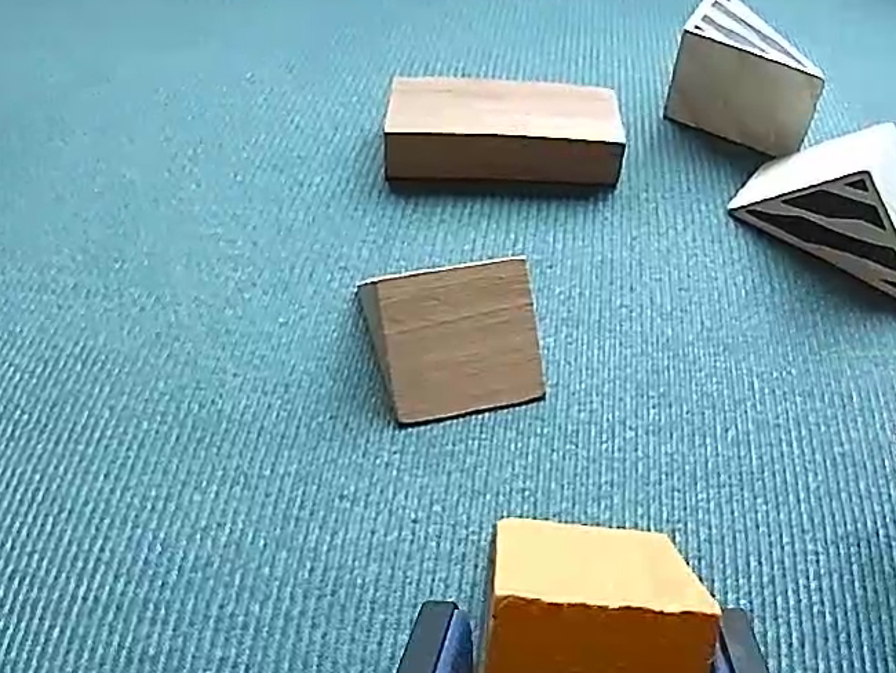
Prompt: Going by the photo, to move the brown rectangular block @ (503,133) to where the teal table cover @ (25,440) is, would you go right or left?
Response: left

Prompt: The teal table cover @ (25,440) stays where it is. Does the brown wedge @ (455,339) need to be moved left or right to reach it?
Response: left

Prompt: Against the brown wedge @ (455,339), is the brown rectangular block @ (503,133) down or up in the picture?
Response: up

